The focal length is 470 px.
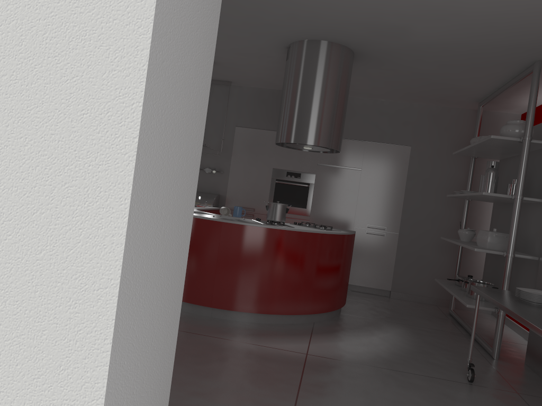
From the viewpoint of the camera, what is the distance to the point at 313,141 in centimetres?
426

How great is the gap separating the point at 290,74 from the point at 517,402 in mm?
3179

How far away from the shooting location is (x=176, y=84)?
0.78m

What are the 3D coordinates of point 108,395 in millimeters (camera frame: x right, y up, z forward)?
(-237, -281, 685)

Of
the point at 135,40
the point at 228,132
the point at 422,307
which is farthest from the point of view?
the point at 228,132

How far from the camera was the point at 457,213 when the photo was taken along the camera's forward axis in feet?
20.1

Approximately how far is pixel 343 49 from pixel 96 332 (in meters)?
4.06

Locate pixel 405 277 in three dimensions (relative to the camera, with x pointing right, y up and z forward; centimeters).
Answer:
(178, -99, 623)

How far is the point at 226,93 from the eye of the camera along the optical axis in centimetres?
659

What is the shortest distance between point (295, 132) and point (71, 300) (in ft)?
12.2

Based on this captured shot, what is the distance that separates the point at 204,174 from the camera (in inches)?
261

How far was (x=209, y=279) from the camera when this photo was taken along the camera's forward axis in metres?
4.15

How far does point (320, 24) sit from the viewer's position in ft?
12.7

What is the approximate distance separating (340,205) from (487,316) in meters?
2.30

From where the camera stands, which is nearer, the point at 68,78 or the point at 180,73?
the point at 68,78

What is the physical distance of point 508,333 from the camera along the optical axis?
5.12 metres

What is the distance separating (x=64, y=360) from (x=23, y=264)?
154mm

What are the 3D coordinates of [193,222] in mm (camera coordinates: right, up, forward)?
(-689, -178, 4198)

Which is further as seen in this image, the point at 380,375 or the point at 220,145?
the point at 220,145

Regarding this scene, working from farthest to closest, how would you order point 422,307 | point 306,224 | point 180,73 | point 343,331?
point 422,307 > point 306,224 > point 343,331 > point 180,73

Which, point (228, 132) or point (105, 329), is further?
point (228, 132)

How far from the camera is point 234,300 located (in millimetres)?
4130

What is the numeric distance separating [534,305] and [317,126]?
2.24 metres
